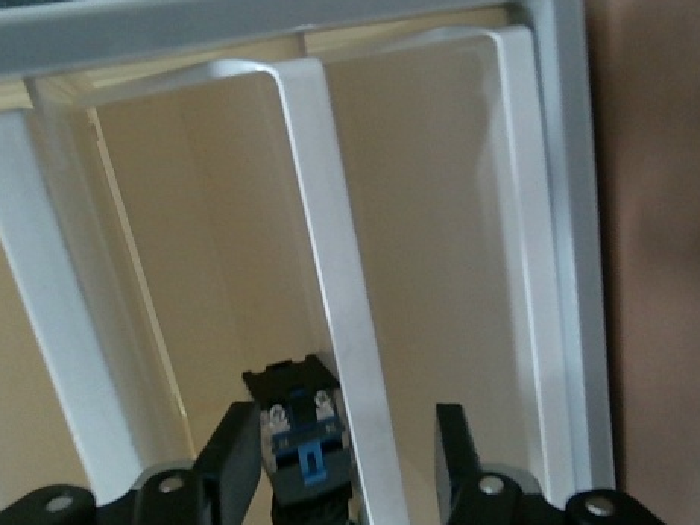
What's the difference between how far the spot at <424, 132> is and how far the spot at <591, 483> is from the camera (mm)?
35
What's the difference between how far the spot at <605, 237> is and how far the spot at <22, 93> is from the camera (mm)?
59
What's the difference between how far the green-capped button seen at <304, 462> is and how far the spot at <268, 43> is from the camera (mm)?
52
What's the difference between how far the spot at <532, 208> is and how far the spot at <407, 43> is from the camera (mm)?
25
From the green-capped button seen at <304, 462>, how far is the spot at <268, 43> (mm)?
128
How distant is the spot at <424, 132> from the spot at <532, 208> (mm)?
76
